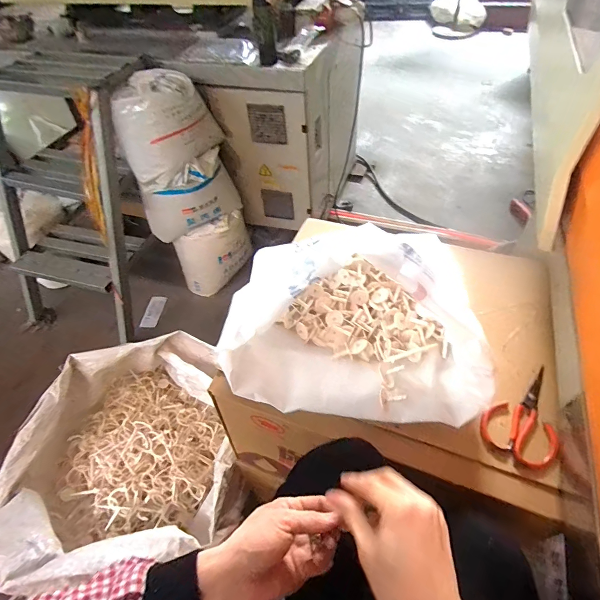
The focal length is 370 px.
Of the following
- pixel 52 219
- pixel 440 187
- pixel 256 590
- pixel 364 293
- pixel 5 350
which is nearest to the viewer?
pixel 256 590

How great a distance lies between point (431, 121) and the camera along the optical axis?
2.384 meters

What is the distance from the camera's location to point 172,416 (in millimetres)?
1165

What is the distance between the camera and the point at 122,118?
1.029m

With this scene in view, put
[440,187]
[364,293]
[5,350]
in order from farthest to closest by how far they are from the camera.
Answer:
[440,187], [5,350], [364,293]

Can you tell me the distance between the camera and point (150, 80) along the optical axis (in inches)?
39.44

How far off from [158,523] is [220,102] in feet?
4.256

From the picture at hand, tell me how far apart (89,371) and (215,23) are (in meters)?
1.119

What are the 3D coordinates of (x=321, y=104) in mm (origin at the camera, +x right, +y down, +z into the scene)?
(76, -701, 1313)

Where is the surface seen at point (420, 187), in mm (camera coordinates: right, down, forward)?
(728, -678, 2211)

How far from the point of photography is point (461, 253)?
0.841 m

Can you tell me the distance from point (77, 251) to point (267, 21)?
1244mm

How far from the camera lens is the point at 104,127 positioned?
3.402ft

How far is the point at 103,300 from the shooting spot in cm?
183.2

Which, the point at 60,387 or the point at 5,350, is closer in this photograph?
the point at 60,387

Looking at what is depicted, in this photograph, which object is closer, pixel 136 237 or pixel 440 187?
pixel 136 237

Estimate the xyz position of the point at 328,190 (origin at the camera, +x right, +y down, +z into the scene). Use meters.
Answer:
(0.141, -0.548, 1.834)

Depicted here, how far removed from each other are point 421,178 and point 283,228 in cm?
96.3

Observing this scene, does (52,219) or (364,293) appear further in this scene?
(52,219)

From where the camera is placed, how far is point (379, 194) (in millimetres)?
2226

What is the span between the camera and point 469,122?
93.65 inches

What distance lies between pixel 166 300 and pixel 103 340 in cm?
40.9

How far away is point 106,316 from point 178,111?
120.0cm
